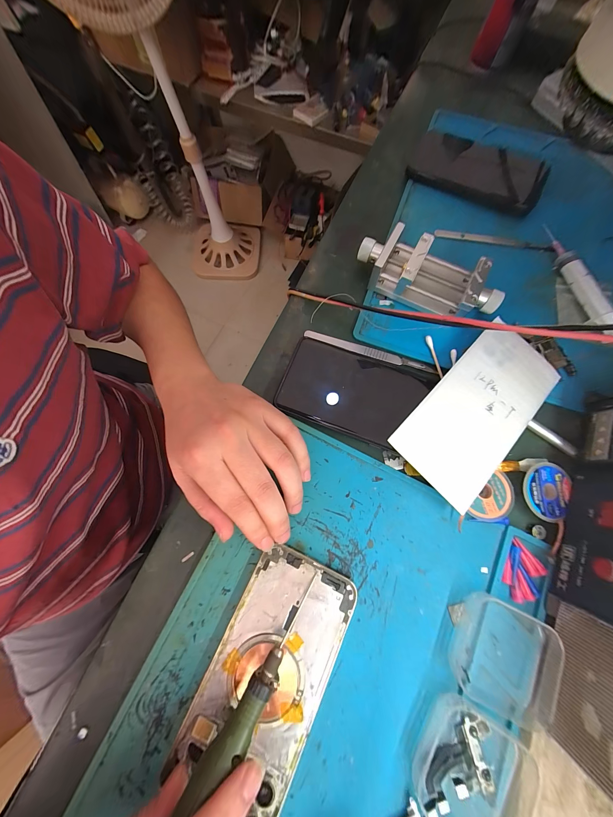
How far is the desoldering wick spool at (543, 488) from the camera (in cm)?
21.3
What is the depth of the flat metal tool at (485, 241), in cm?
28.1
